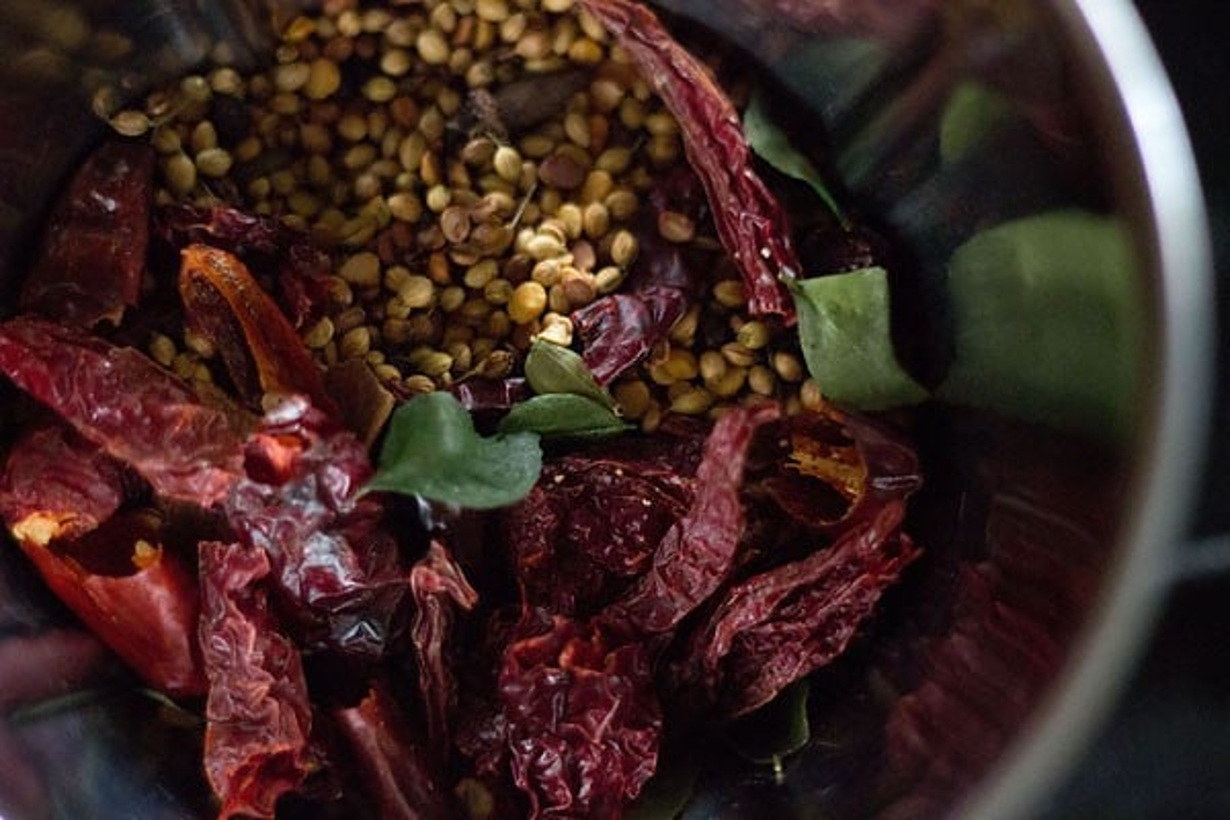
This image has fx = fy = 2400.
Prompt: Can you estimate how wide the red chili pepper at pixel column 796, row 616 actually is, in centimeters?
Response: Roughly 1.4 centimeters.

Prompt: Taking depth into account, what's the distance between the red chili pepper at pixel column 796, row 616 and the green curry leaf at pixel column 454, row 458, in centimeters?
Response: Roughly 4.7 centimeters.

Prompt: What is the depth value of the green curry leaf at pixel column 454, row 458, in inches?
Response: Roughly 11.5 inches.

